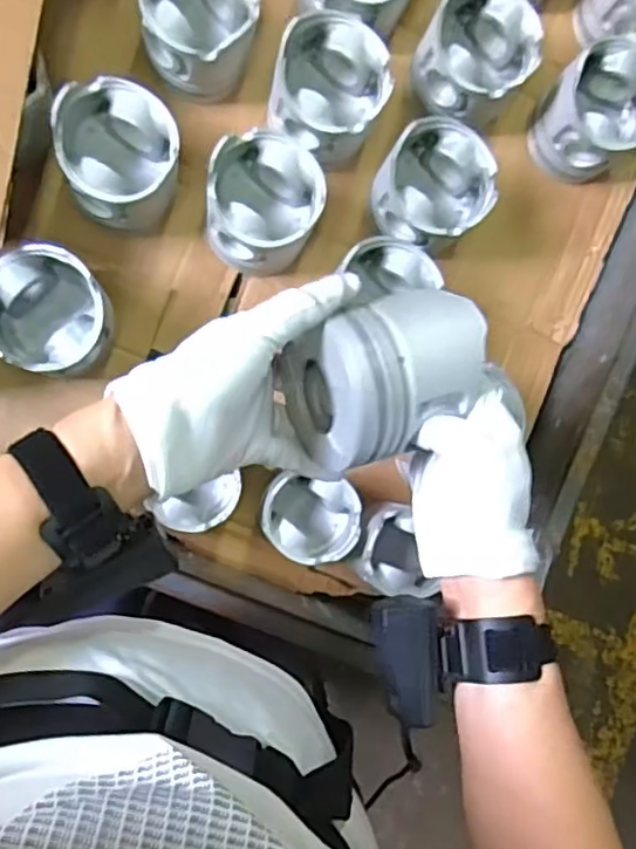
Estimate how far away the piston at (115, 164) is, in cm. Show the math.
Edges: (117, 76), (117, 230)
Physical size ≈ 12.5 cm
Size in the image = 230 − 76 = 154 px
Focal length ≈ 730 px
Depth = focal length × physical size ÷ size in the image = 730 × 12.5 ÷ 154 = 59.3 cm
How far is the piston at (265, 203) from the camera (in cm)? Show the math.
Edges: (262, 128), (262, 276)
Physical size ≈ 12.5 cm
Size in the image = 276 − 128 = 148 px
Depth = focal length × physical size ÷ size in the image = 730 × 12.5 ÷ 148 = 61.7 cm
